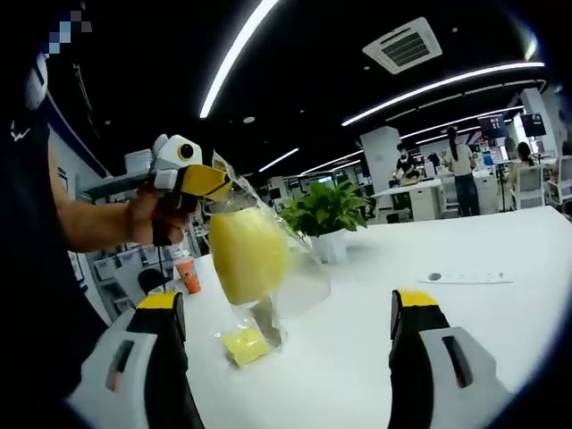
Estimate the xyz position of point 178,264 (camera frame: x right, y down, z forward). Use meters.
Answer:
(-0.466, 0.225, 0.685)

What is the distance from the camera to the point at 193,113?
97.84 inches

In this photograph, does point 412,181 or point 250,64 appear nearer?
point 250,64

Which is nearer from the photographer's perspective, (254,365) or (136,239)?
(136,239)

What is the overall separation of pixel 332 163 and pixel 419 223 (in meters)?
5.112

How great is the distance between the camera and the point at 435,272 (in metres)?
0.387

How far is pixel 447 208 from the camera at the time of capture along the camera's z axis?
2160 millimetres

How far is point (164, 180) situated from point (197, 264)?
135.0 cm

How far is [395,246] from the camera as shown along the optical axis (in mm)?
683

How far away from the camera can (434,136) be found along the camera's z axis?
427.9cm

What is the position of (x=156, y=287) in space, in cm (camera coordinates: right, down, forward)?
(-96.5, 56.1, 106.3)

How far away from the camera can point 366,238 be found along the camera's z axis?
916 millimetres

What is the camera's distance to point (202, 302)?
0.621m

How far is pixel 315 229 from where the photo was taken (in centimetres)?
73.2

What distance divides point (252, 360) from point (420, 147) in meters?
6.760

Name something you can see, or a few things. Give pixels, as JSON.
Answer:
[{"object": "clear bag", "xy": [299, 268]}]

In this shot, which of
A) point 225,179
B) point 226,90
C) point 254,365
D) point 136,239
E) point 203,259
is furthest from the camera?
point 226,90

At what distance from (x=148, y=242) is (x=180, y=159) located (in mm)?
132
